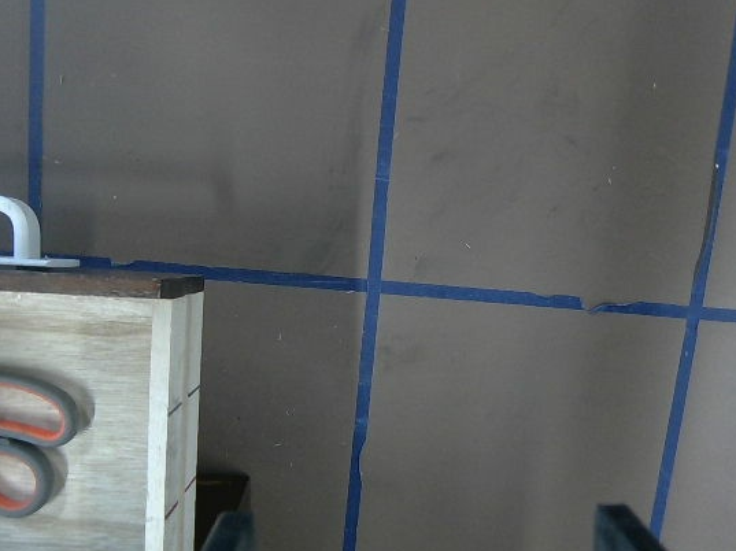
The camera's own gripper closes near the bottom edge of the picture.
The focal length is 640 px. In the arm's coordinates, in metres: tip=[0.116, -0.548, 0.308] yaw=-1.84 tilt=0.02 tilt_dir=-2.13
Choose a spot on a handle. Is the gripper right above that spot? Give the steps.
Handle: pixel (7, 473)
Spot straight below the gripper: (385, 329)
Offset right in the picture ≈ -0.217 m
Offset up in the picture ≈ -0.057 m
Picture right, in the arm's axes = (cos(yaw), sin(yaw)) = (cos(-1.84), sin(-1.84)) = (-0.266, -0.964)
Picture up, in the arm's axes = (-sin(yaw), cos(yaw)) = (0.964, -0.266)
Move = offset right × picture right + offset up × picture up = -0.217 × (-0.266, -0.964) + (-0.057) × (0.964, -0.266) = (0.003, 0.224) m
New position = tip + move = (0.116, -0.548) + (0.003, 0.224) = (0.119, -0.324) m
Length of the move = √(0.003² + 0.224²) = 0.224 m
Lined up (within 0.02 m)? 0.224 ≥ 0.02, so no
